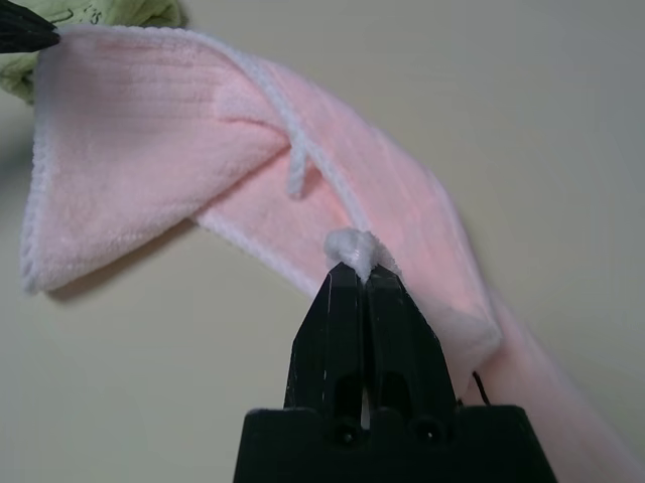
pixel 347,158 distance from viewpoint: 20 centimetres
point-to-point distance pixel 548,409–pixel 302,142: 17 centimetres
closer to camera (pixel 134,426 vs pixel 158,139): pixel 134,426
